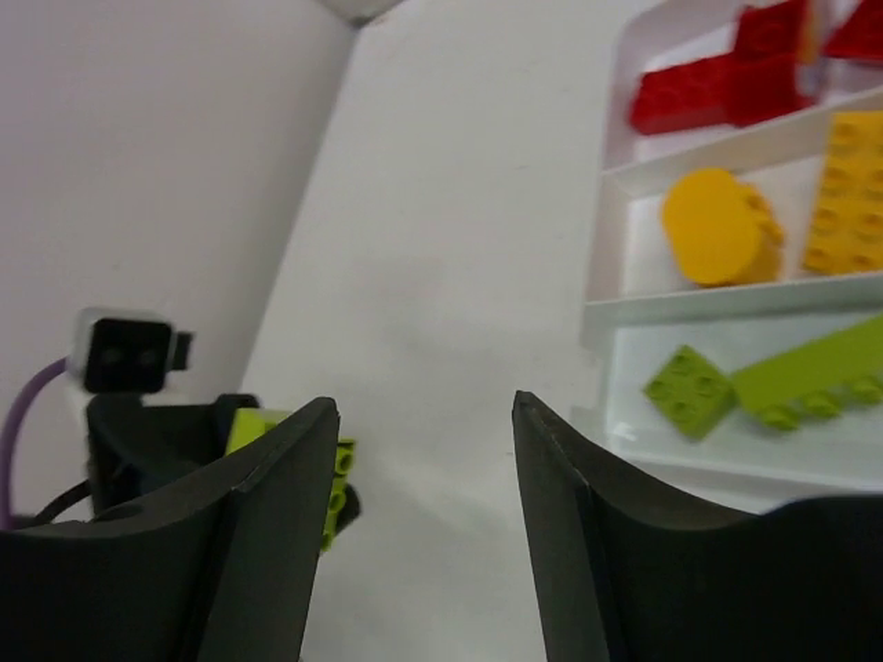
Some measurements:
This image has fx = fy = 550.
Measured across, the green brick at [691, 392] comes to 3 cm.
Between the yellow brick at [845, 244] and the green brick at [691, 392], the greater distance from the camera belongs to the green brick.
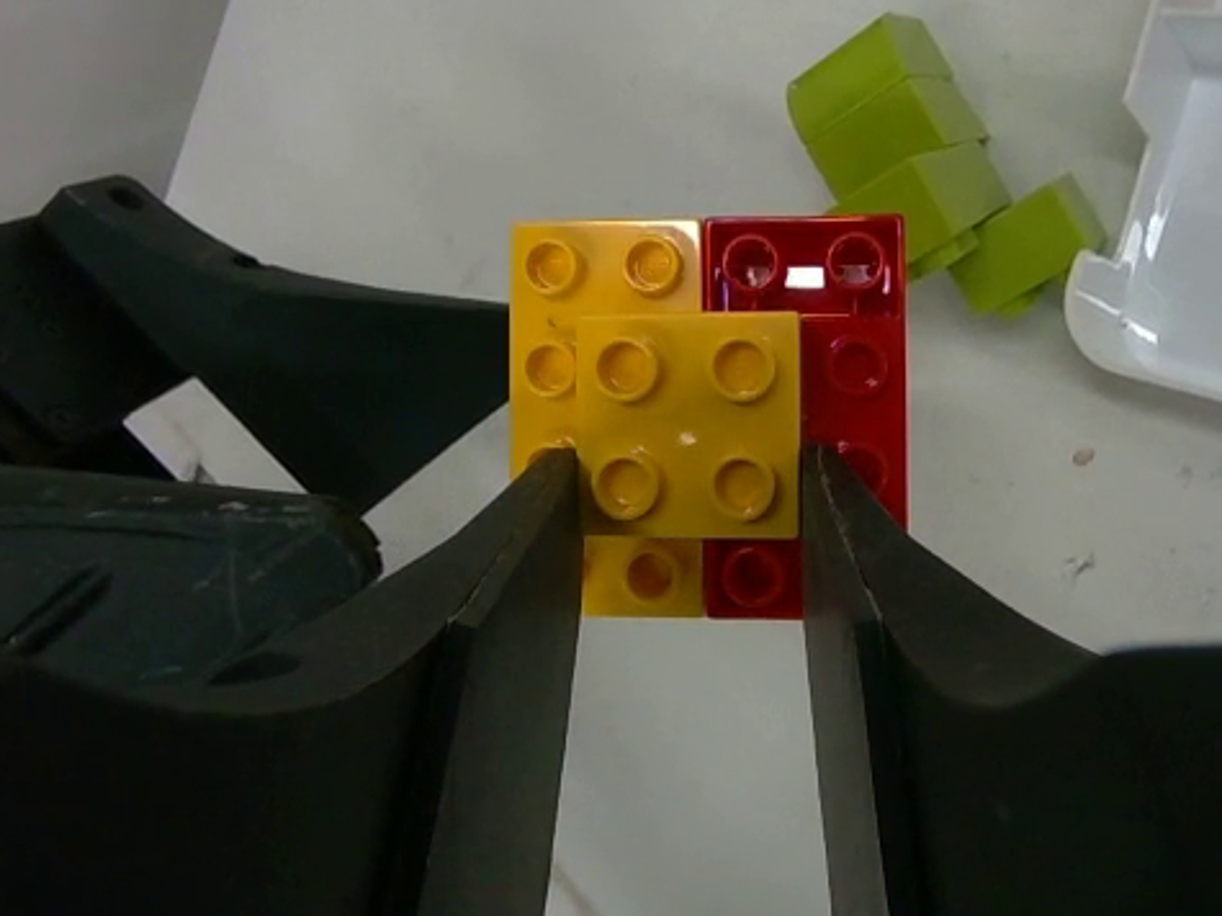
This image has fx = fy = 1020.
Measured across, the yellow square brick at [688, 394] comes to 3 cm.
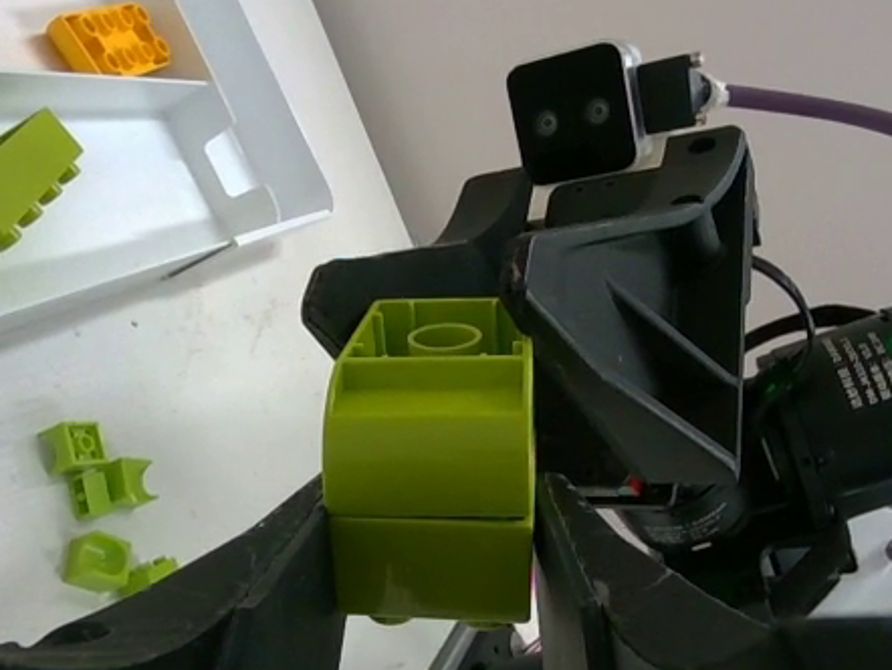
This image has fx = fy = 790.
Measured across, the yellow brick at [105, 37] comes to 3 cm.
